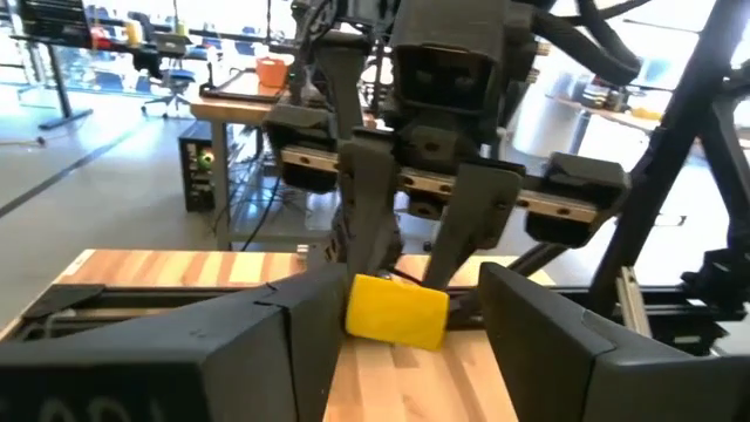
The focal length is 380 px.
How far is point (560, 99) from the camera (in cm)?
378.2
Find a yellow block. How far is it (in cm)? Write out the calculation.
Position in the image: (396, 312)
Edges: (349, 303), (445, 322)
Size in pixels = √((445 - 349)² + (322 - 303)²) = 98 px
True size ≈ 2.5 cm
Distance from the camera = focal length × true size / size in pixels = 380 × 2.5 / 98 = 9.7 cm
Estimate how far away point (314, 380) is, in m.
0.073
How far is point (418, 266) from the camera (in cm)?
61.6
